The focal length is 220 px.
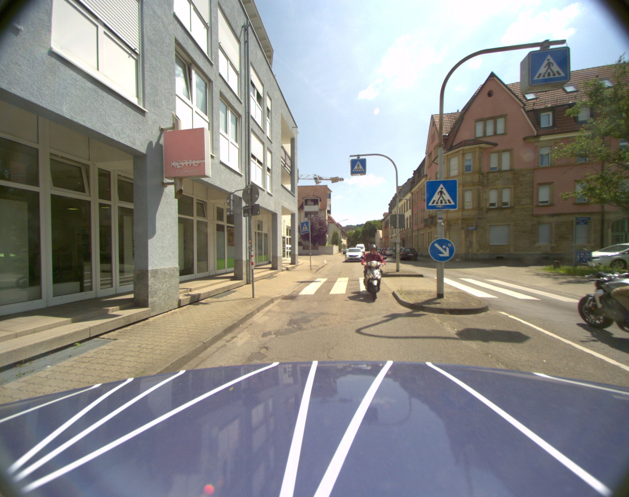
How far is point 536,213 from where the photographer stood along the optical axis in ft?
63.5

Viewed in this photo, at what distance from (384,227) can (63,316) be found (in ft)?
251

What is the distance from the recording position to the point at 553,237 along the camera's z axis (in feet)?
62.5

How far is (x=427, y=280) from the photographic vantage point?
8.51 m

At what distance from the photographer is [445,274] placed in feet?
33.6

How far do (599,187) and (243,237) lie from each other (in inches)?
744

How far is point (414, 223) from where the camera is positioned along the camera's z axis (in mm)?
35261

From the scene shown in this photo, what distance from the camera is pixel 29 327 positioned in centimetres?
357

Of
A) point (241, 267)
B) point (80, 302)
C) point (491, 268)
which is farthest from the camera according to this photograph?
point (491, 268)

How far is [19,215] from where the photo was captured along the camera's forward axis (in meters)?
4.18

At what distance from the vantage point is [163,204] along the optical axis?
4972mm

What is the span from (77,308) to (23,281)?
3.15 ft

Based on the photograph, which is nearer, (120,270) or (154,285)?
(154,285)

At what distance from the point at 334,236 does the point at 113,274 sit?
54.3m

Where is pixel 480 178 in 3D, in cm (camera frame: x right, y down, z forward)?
(1508, -665, 2023)

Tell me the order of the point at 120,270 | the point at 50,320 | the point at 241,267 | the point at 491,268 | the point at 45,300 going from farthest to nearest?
the point at 491,268 > the point at 241,267 > the point at 120,270 > the point at 45,300 > the point at 50,320

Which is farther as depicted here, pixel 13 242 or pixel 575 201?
pixel 575 201

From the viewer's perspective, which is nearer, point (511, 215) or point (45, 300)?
point (45, 300)

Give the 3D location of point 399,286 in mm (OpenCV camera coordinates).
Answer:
(2745, 1171, 7207)

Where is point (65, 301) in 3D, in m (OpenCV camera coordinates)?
(-5.20, 1.05, 4.60)

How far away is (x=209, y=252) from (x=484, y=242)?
915 inches

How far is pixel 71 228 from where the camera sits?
394 inches

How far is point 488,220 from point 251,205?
2278 centimetres
